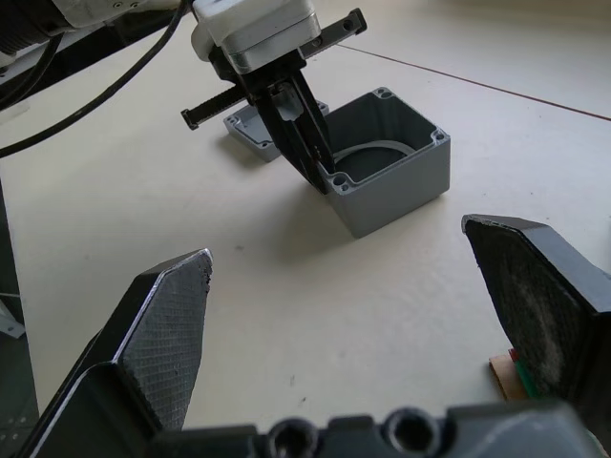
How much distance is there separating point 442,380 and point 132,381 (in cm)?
14.5

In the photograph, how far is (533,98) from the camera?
0.287 meters

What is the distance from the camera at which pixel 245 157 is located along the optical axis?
327mm

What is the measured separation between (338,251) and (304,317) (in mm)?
47

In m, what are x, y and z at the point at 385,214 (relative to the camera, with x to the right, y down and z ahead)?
(0.048, -0.008, 0.230)

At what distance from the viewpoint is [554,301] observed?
0.215 ft

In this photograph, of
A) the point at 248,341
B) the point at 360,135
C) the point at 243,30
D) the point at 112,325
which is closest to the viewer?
the point at 112,325

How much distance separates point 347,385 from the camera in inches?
6.97

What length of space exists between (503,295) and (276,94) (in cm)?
16.5

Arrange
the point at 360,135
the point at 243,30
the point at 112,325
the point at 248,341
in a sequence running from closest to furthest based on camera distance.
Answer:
the point at 112,325 < the point at 243,30 < the point at 248,341 < the point at 360,135

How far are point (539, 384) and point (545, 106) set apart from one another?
0.273 meters

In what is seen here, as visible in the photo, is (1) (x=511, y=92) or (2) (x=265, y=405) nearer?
(2) (x=265, y=405)

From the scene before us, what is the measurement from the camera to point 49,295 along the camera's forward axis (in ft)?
0.900

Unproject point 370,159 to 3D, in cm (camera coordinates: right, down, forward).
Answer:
(4.7, -4.9, 27.0)

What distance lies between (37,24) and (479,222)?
0.254 metres

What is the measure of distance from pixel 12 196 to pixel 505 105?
480mm

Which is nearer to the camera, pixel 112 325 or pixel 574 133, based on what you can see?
pixel 112 325

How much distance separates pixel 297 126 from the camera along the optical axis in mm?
221

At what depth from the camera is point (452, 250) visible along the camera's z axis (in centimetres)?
21.1

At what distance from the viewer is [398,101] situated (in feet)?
0.828

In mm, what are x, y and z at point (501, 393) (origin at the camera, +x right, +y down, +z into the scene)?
(83, 71, 158)

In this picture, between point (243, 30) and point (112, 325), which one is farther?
point (243, 30)

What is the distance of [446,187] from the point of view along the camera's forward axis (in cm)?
23.8
